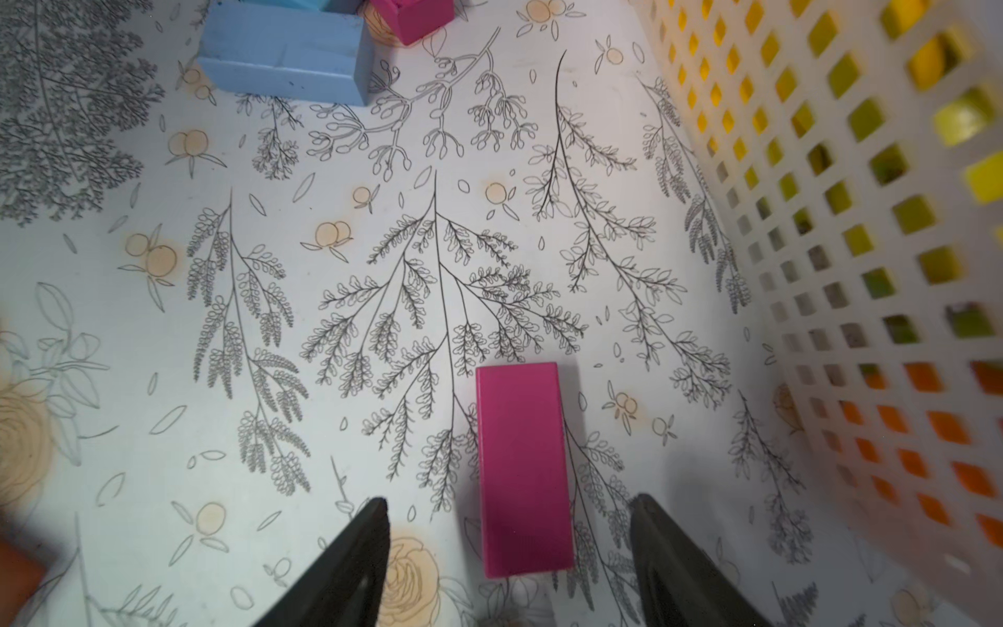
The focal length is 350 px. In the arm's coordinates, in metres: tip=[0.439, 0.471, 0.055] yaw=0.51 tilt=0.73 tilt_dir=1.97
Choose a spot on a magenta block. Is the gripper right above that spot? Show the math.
Magenta block: pixel (524, 472)
Spot straight below the gripper: (502, 499)
Offset right in the image ≈ 0.008 m
Offset up in the image ≈ 0.008 m
Image right, in the arm's axes = (cos(yaw), sin(yaw)) = (cos(0.51), sin(0.51)) = (0.873, 0.488)
Image up, in the arm's axes = (-sin(yaw), cos(yaw)) = (-0.488, 0.873)
Move = offset right × image right + offset up × image up = 0.008 × (0.873, 0.488) + 0.008 × (-0.488, 0.873) = (0.003, 0.011) m
Goal = tip + move = (0.439, 0.471) + (0.003, 0.011) = (0.442, 0.482) m
Length of the move = √(0.003² + 0.011²) = 0.011 m
Lined up (within 0.02 m)? 0.011 < 0.02, so yes
